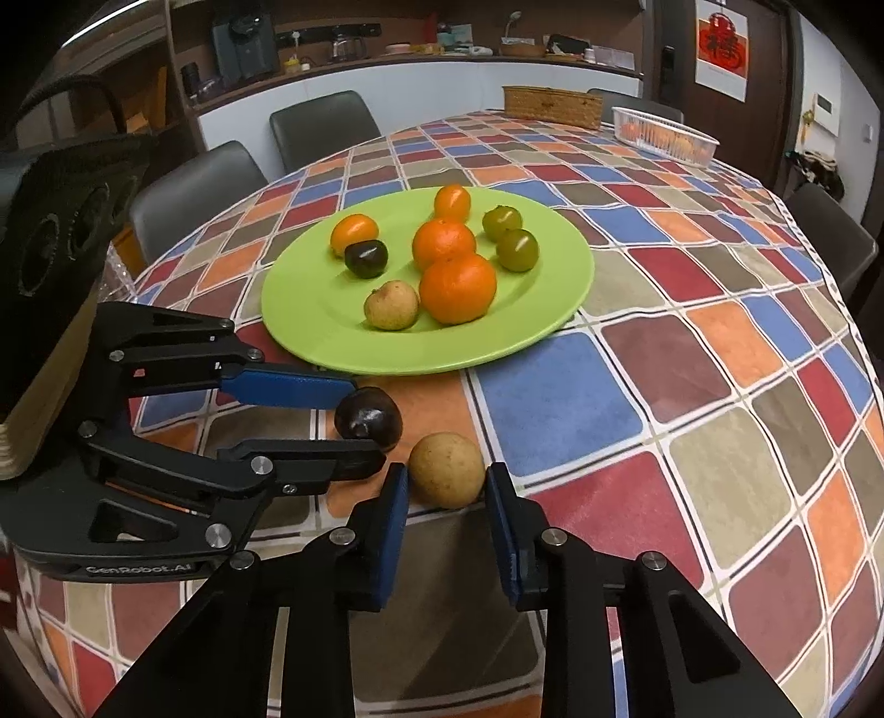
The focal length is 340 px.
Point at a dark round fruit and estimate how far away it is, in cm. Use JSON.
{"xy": [368, 418], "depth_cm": 13.1}
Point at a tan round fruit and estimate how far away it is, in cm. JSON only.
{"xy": [446, 470], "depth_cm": 11.1}
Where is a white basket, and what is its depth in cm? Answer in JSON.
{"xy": [666, 136], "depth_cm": 45.8}
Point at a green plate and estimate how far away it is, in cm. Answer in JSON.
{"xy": [309, 332], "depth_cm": 17.0}
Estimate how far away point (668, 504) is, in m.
0.115
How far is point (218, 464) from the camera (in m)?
0.080
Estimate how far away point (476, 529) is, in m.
0.119
